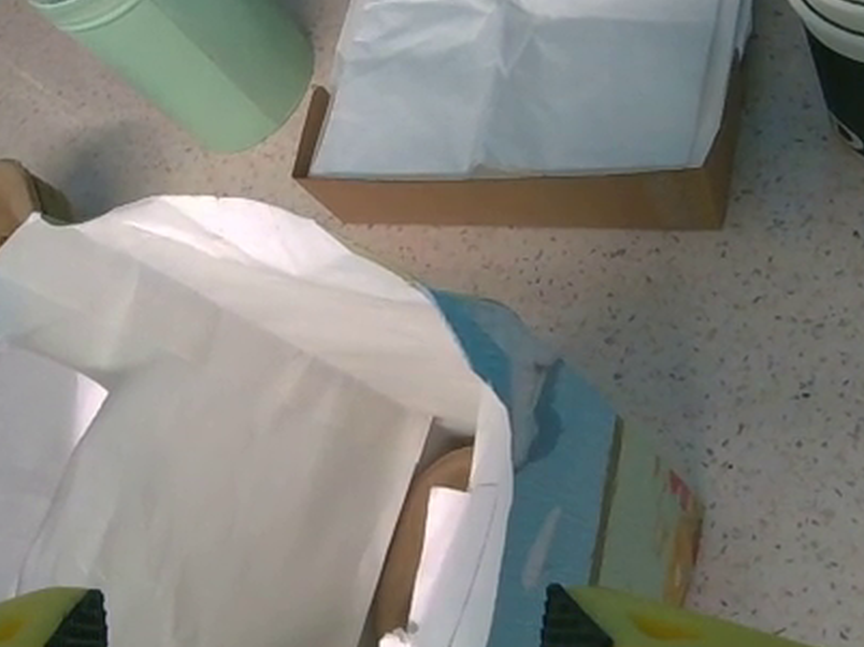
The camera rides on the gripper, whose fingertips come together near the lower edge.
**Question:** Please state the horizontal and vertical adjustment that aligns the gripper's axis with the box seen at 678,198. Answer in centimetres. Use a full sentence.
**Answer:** The gripper should go 15.6 cm to the right and 4.3 cm down.

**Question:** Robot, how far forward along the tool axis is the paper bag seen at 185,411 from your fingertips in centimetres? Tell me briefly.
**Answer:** 14.7 cm in the pointing direction.

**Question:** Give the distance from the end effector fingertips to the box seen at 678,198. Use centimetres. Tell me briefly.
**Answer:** Estimated at 32.2 cm.

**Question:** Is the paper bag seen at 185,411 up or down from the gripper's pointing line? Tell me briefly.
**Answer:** It's down in the gripper's frame.

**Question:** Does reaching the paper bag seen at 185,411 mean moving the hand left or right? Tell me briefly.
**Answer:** That's left.

